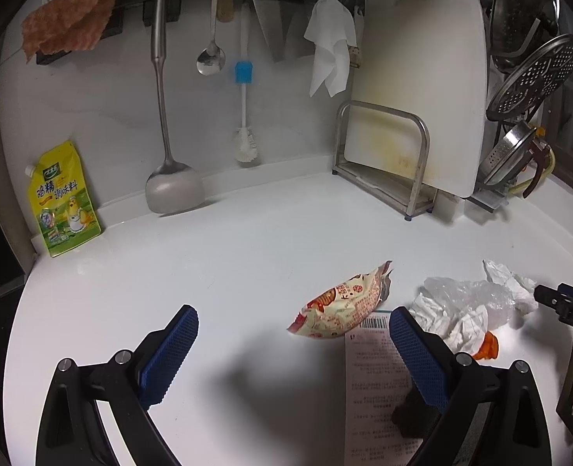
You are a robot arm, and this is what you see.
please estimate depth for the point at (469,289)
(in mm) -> The depth is 190 mm.
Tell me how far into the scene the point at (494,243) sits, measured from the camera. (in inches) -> Depth: 12.2 in.
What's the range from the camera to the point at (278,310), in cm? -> The depth is 22.5 cm.
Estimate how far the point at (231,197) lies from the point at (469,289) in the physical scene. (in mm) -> Roughly 391 mm.
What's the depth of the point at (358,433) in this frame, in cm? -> Depth: 11.4 cm.
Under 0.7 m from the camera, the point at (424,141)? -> yes
